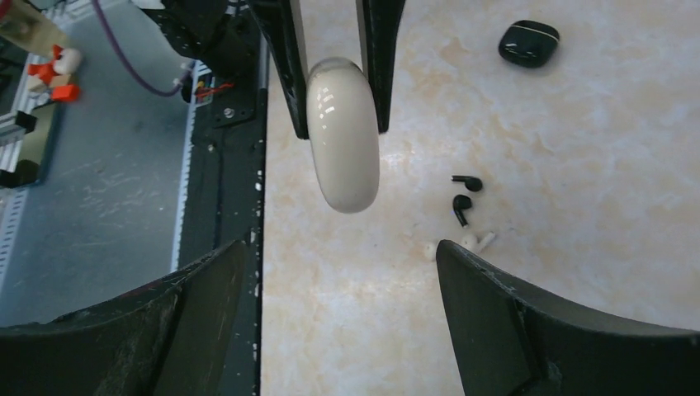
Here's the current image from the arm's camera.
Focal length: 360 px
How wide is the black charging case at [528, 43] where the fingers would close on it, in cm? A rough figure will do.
Approximately 5 cm.

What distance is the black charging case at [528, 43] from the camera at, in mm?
Approximately 351 mm.

